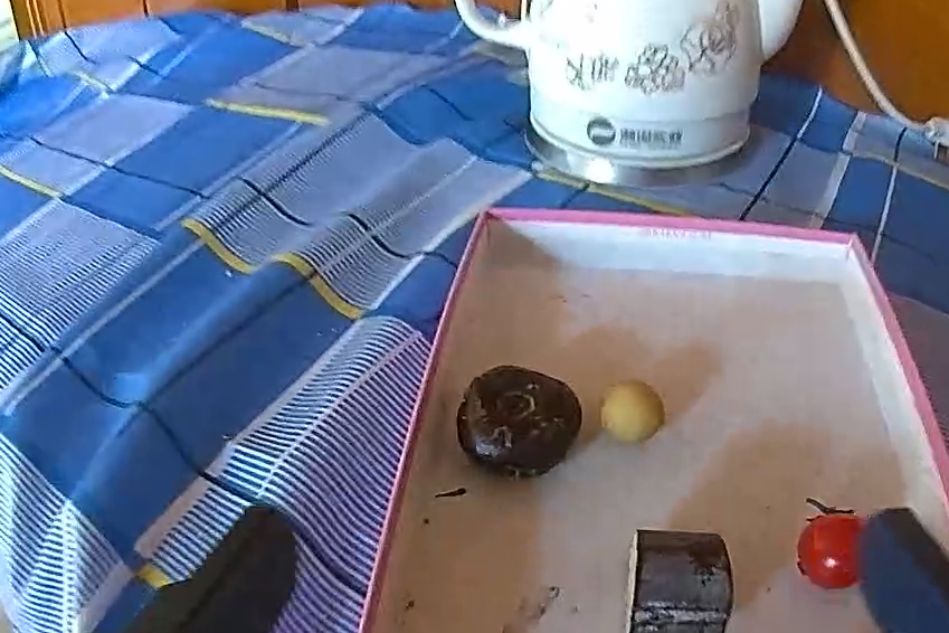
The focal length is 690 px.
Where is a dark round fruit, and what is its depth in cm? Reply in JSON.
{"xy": [520, 421], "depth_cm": 23.7}
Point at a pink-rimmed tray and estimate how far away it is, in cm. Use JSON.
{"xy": [898, 364], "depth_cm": 26.0}
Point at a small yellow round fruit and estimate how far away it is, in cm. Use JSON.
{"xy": [634, 412], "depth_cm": 24.8}
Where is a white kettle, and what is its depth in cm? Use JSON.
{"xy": [647, 57], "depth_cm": 36.4}
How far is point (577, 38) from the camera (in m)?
0.37
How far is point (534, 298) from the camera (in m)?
0.32
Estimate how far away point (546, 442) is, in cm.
23.7
